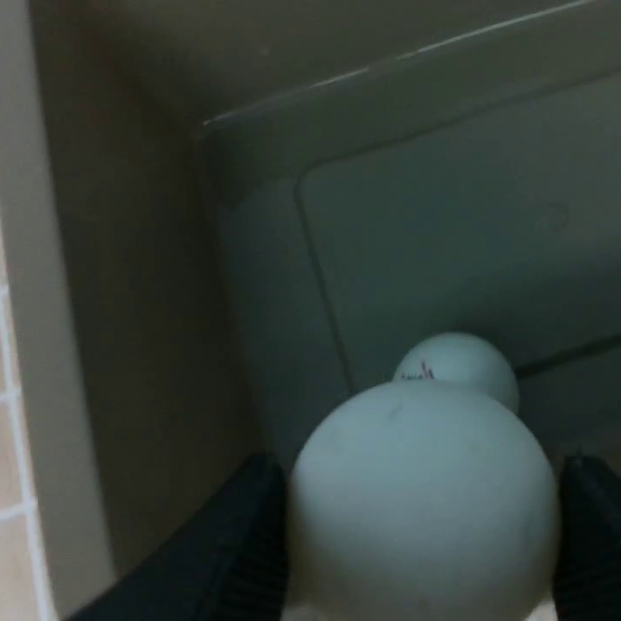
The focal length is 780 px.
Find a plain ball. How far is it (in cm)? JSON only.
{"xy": [424, 511], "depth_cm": 9.8}
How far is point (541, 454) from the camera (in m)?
0.112
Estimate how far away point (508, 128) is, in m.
0.298
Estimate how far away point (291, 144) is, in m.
0.301
